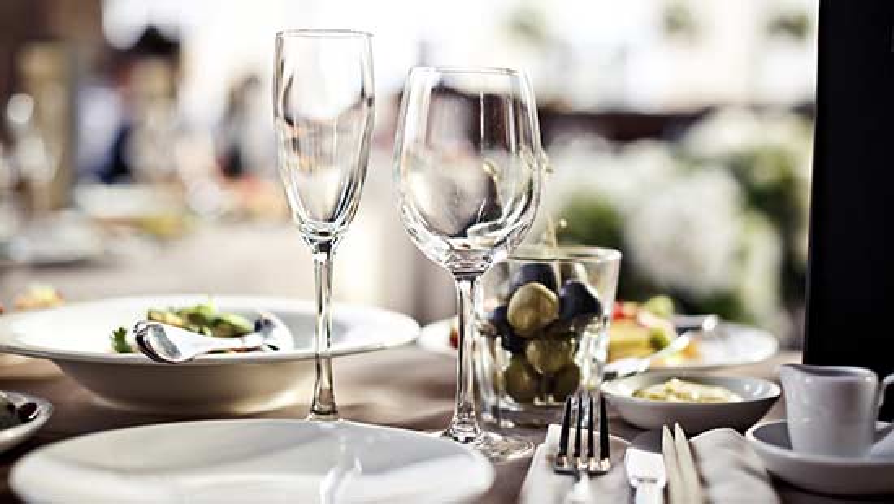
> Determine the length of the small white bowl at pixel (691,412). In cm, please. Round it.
10 cm.
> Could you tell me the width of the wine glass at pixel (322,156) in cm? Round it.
5 cm.
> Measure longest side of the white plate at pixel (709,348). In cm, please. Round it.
27 cm.
